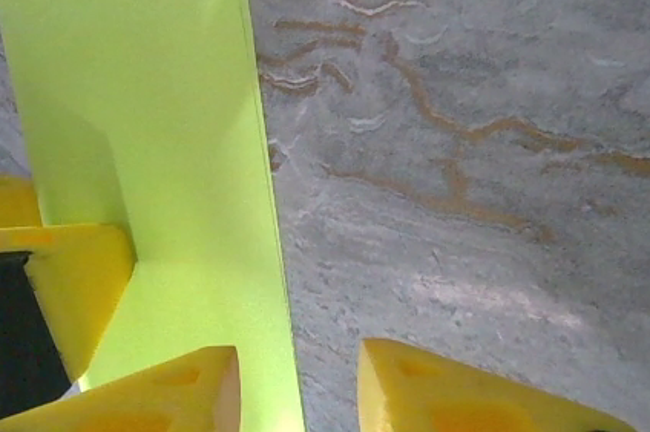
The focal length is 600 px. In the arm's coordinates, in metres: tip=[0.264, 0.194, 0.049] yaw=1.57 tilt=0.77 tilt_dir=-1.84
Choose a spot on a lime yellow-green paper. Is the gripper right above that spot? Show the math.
Lime yellow-green paper: pixel (123, 6)
Going straight down, the gripper lands at: (421, 288)
Gap right in the image ≈ -0.089 m
Gap up in the image ≈ 0.054 m
Image right, in the arm's axes = (cos(yaw), sin(yaw)) = (cos(1.57), sin(1.57)) = (0.001, 1.000)
Image up, in the arm's axes = (-sin(yaw), cos(yaw)) = (-1.000, 0.001)
Move = gap right × image right + gap up × image up = -0.089 × (0.001, 1.000) + 0.054 × (-1.000, 0.001) = (-0.054, -0.089) m
Goal = tip + move = (0.264, 0.194) + (-0.054, -0.089) = (0.210, 0.105) m
Length of the move = √((-0.054)² + (-0.089)²) = 0.104 m
Lined up (within 0.02 m)? 0.104 ≥ 0.02, so no
